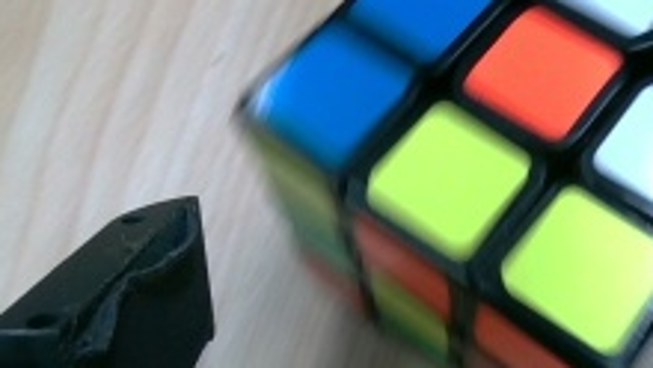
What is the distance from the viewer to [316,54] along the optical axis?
89 mm

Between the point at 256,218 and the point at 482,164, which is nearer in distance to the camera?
the point at 482,164

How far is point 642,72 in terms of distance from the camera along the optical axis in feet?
0.269

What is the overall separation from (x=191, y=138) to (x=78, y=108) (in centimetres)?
2.9

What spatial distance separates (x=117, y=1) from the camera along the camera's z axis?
17.5 centimetres

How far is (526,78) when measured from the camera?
0.272 feet

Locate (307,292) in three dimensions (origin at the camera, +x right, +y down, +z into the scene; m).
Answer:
(-0.004, 0.022, 0.130)

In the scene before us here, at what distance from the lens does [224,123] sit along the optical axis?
153mm

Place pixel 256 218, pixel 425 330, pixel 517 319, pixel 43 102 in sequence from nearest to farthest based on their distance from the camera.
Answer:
pixel 517 319 → pixel 425 330 → pixel 256 218 → pixel 43 102

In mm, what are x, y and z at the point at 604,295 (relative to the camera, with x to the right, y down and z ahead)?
(32, 13, 69)

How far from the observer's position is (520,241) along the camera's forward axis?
0.241 feet

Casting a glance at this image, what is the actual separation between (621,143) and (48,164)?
125 mm

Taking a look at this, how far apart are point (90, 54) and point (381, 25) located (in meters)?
0.102

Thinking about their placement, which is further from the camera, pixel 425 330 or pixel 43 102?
pixel 43 102

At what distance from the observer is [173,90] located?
15.9 cm

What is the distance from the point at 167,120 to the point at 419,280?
3.54 inches

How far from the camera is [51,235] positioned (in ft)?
0.477

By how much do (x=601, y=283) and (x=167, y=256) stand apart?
0.053 metres

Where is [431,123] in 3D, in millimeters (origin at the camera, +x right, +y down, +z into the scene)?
(14, -8, 82)

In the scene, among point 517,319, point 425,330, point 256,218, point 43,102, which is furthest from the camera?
point 43,102

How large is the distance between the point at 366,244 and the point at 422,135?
1.8 centimetres

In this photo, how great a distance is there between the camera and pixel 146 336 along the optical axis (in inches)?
3.08

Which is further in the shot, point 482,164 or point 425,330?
point 425,330
